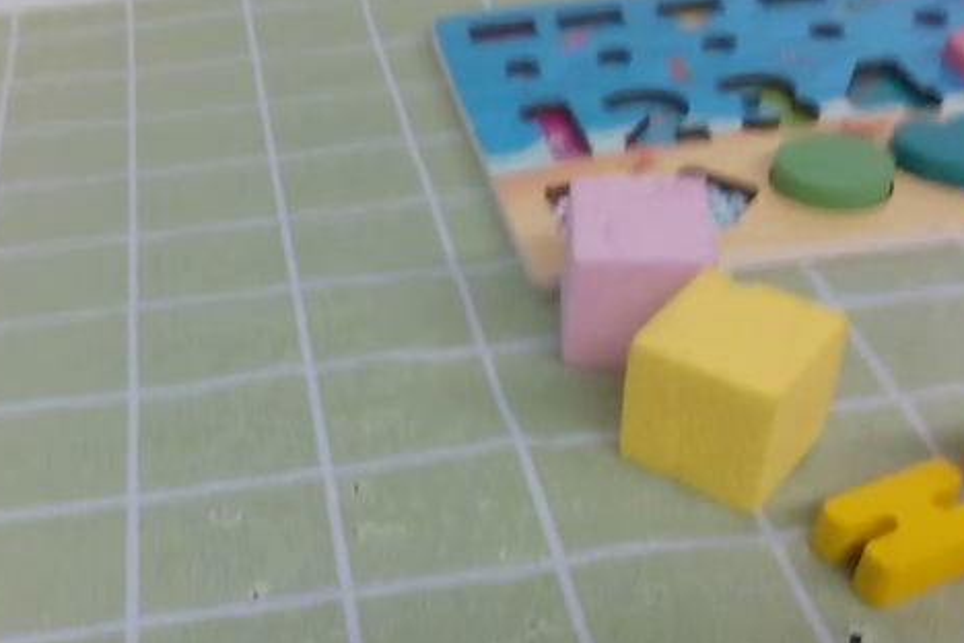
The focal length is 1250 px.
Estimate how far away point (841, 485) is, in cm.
30.3
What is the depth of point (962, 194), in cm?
38.3
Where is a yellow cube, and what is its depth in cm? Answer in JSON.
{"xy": [730, 386], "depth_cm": 27.9}
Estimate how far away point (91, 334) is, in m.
0.37
